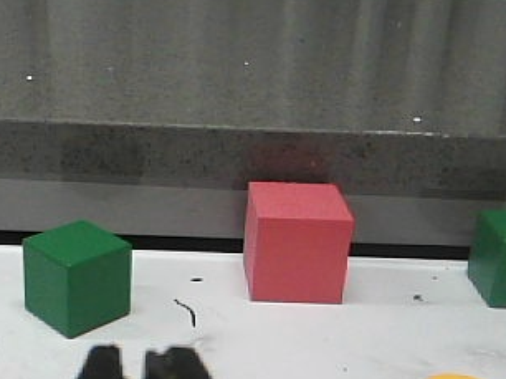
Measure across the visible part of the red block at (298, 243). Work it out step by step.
True span ≈ 7.9 cm
Opposite edges: (296, 300), (301, 184)
Span in the image = √((301 - 296)² + (300 - 184)²) = 116 px
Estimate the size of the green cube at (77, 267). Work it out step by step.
True span ≈ 7.2 cm
Opposite edges: (77, 220), (77, 335)
Span in the image = 335 - 220 = 115 px
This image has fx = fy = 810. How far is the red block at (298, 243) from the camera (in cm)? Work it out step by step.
Depth = focal length × true span / span in the image = 810 × 7.9 / 116 = 55.2 cm
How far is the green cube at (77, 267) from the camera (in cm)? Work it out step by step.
Depth = focal length × true span / span in the image = 810 × 7.2 / 115 = 50.7 cm
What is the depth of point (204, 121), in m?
0.57
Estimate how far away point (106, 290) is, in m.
0.49
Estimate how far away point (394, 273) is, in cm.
57.0
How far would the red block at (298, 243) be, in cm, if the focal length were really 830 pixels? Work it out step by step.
Depth = focal length × true span / span in the image = 830 × 7.9 / 116 = 56.5 cm
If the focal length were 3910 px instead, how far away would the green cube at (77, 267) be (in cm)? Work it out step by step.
Depth = focal length × true span / span in the image = 3910 × 7.2 / 115 = 244.8 cm
